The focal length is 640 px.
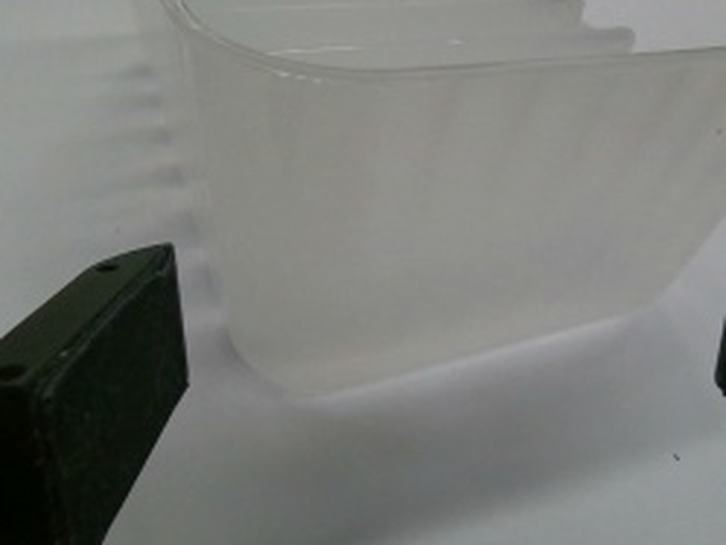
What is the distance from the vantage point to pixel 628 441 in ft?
0.511

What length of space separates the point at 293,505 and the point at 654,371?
105 mm

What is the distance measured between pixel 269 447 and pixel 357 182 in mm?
73

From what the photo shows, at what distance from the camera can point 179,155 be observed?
22.6 centimetres

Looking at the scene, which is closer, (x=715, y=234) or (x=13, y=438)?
(x=13, y=438)

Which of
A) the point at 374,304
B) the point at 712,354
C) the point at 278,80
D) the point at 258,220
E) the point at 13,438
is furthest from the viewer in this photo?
the point at 712,354

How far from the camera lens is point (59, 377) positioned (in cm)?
6.7

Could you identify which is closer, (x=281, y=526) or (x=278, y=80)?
(x=278, y=80)

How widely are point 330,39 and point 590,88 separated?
0.136 m

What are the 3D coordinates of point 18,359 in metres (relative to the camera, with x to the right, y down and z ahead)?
(-0.036, 0.009, 0.068)

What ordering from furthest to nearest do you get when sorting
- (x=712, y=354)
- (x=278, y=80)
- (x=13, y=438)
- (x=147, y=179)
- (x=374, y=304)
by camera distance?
(x=147, y=179) → (x=712, y=354) → (x=374, y=304) → (x=278, y=80) → (x=13, y=438)

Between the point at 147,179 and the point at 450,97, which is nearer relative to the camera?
the point at 450,97

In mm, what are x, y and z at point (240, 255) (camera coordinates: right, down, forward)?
(-23, -3, 122)

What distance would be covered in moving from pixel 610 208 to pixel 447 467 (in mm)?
69

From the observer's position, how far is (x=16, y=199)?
20.4 centimetres

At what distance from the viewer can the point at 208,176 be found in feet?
0.368

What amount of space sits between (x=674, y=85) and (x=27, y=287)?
167 mm

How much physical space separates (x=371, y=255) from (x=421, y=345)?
0.138 ft

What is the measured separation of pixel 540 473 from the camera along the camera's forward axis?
148 millimetres

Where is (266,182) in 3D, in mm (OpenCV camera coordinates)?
(-15, -15, 102)

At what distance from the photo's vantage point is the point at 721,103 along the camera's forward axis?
0.117 metres

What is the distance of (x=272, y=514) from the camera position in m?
0.136

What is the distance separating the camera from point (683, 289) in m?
0.197
